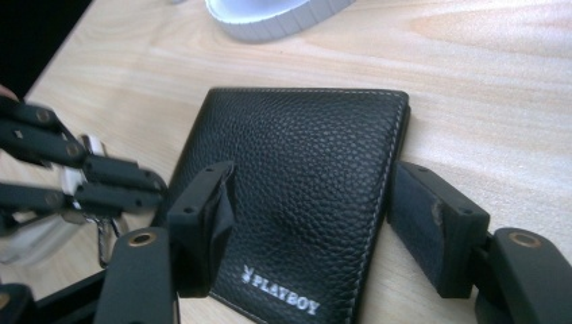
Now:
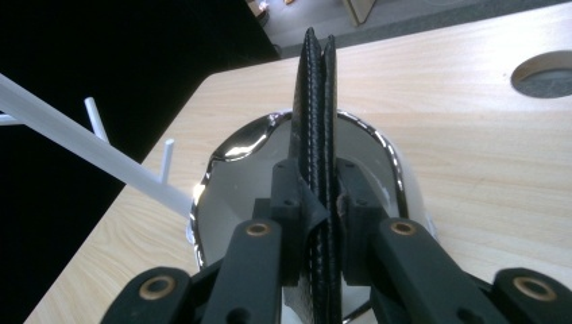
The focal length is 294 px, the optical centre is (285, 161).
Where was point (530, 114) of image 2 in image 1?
out of view
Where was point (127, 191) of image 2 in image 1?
[97, 3]
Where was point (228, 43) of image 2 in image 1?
out of view
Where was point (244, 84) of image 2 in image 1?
out of view
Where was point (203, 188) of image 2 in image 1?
out of view
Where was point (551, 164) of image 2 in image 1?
out of view
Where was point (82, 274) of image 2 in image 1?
[57, 75]
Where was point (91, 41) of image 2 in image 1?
out of view
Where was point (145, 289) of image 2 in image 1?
on the gripper
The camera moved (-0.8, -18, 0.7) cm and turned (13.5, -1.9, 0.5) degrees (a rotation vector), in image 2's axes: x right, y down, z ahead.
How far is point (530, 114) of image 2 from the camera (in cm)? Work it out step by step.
In image 1: out of view, so can't triangulate
Depth by eye ≈ 21.5 cm
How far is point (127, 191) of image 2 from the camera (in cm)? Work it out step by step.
In image 1: (97, 3)
Lens distortion: small
With the camera's turn undone = (97, 3) rotated by (-13.5, 1.9, -0.5) degrees = (125, 87)
Parallax in y = 87 − 191 = -104 px
Pixels from centre = 87 − 161 = -74 px
Depth = (focal length × move down − pixels from centre × move ahead) / parallax = (294 × (-18) − (-74) × 0.7) / (-104) = (-5292 − (-51.8)) / (-104) = -5240.2 / (-104) = 50.4 cm
